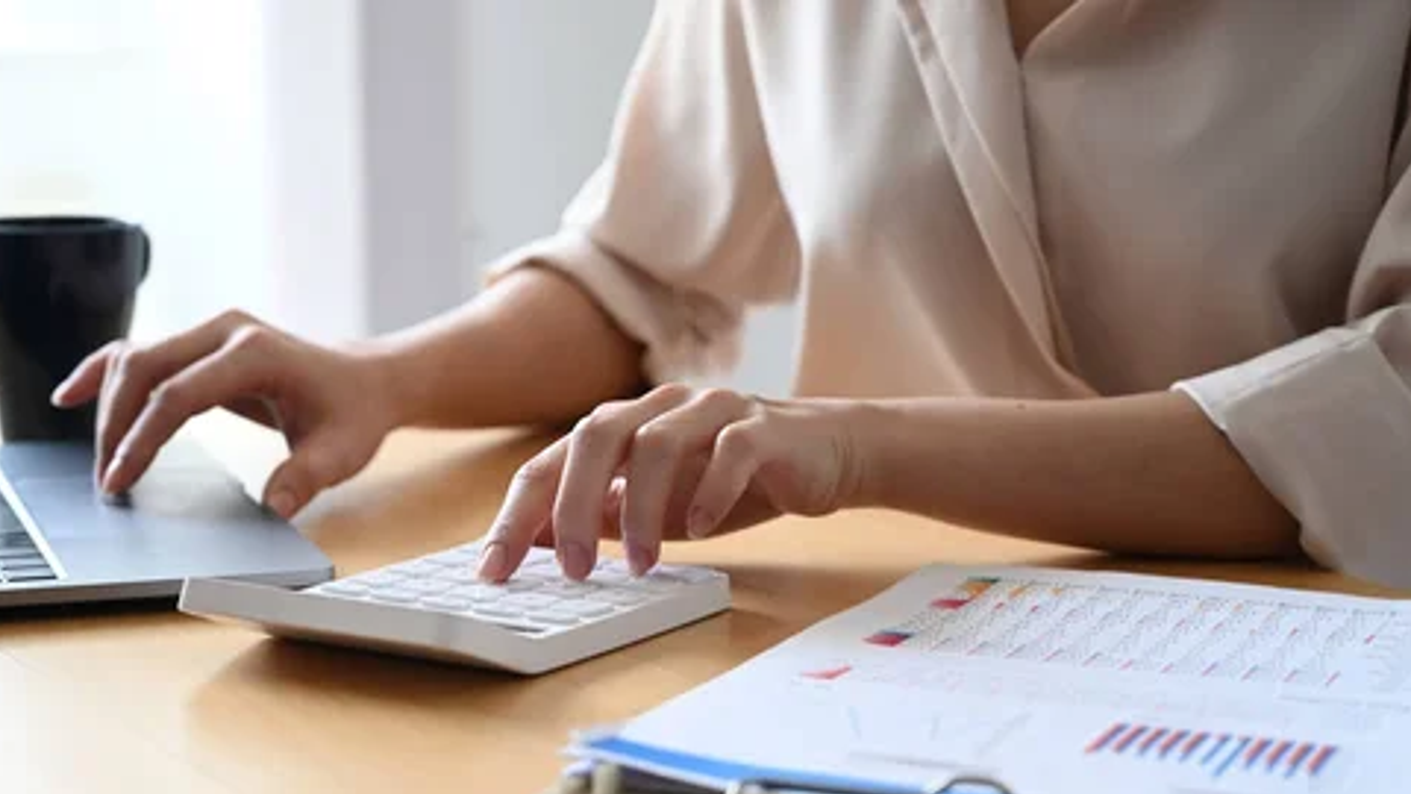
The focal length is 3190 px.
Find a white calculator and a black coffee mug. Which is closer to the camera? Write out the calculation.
White calculator: pixel (474, 610), depth ≈ 114.7 cm
Black coffee mug: pixel (48, 310), depth ≈ 153.5 cm
Depths: 114.7 < 153.5
Closer to the camera: white calculator
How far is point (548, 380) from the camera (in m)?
1.616
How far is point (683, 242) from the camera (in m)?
1.693
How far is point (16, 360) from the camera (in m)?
1.542
